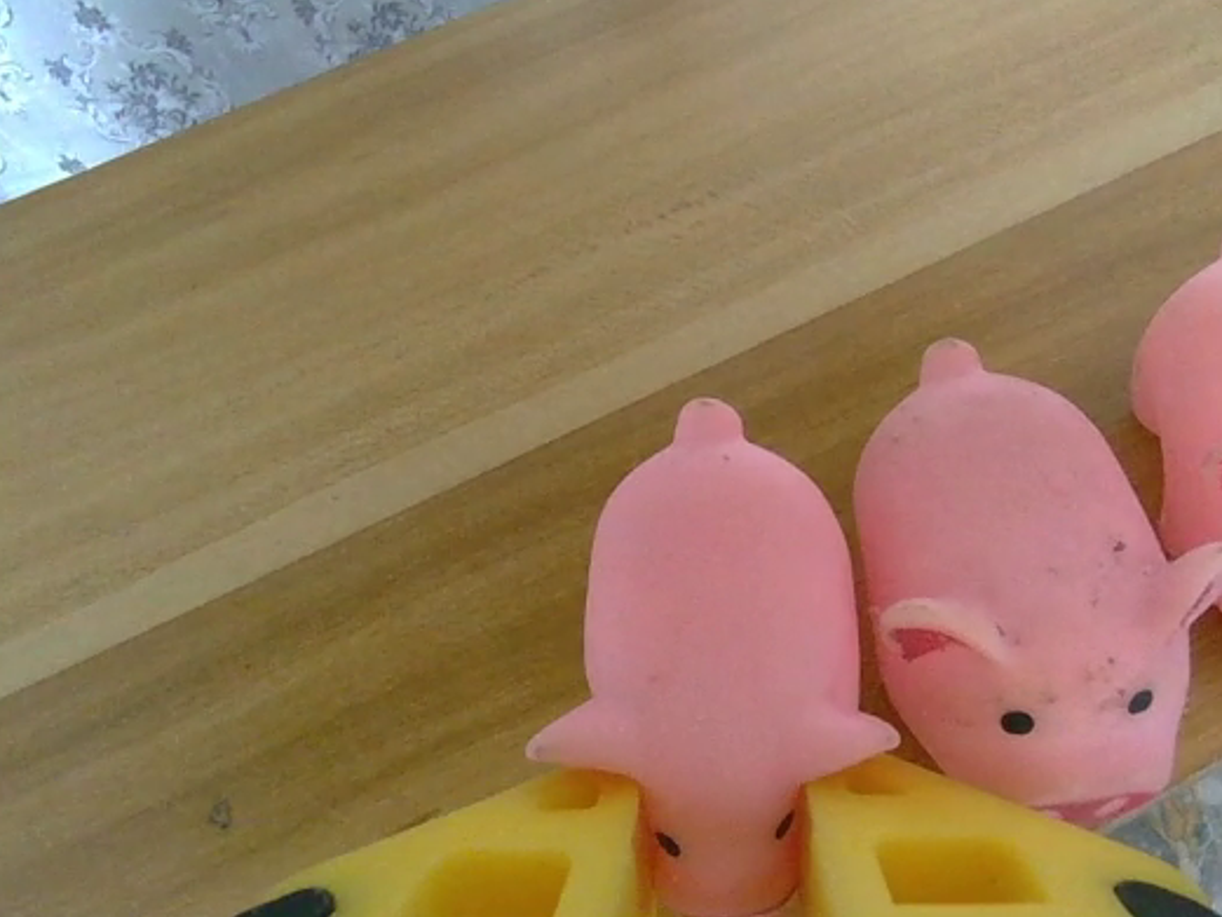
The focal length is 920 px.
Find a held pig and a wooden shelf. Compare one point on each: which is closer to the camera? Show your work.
Held pig: pixel (716, 632), depth ≈ 8.5 cm
Wooden shelf: pixel (430, 280), depth ≈ 15.8 cm
Comparison: 8.5 < 15.8
Closer to the camera: held pig
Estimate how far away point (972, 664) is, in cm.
8.4
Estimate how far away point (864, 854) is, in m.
0.068
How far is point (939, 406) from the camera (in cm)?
10.1
